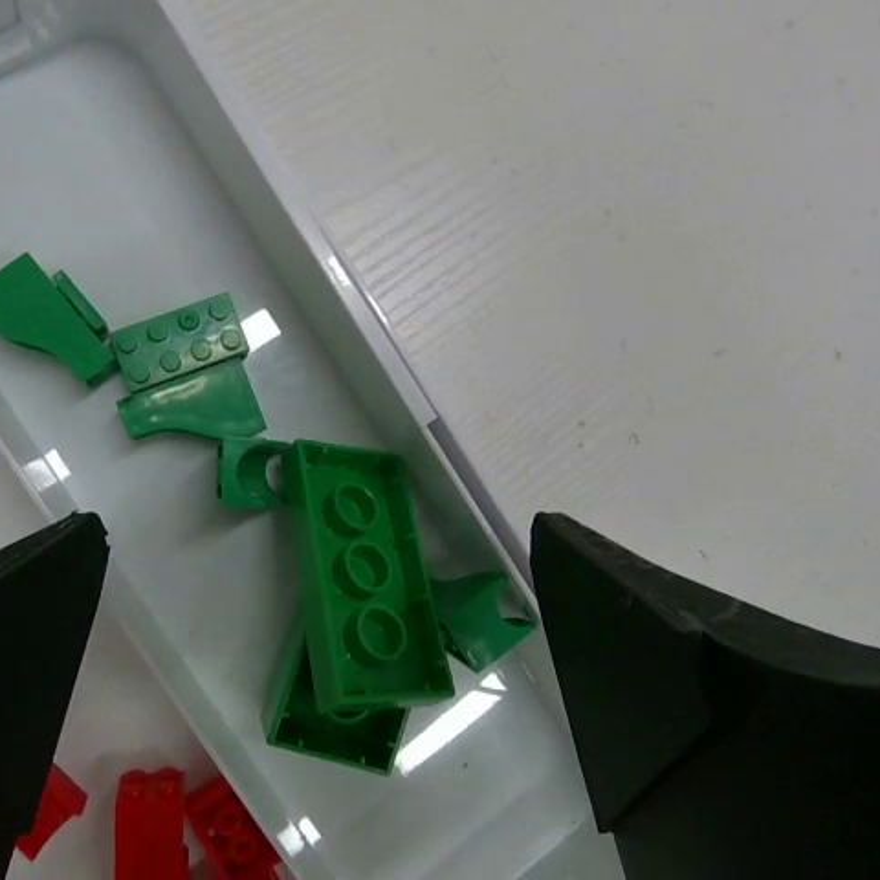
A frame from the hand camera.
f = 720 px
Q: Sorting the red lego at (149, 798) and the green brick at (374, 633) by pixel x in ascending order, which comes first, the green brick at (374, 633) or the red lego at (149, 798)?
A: The red lego.
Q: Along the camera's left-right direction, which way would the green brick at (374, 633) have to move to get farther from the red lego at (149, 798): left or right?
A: Right.
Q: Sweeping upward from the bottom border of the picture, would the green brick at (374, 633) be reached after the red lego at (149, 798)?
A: Yes.
